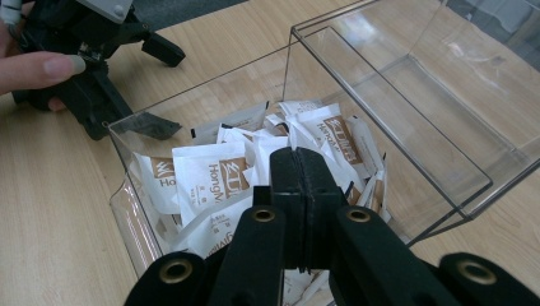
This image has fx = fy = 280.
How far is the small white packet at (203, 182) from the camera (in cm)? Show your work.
Actual size ~ 4.4 cm
Edge pixels: (177, 186), (244, 178)
Size in pixels = sqrt((244 - 177)**2 + (186 - 178)**2) = 67 px
Distance = focal length * actual size / size in pixels = 280 * 4.4 / 67 = 18.4 cm
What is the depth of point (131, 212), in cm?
14.5
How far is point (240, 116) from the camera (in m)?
0.22
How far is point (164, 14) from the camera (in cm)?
125.5
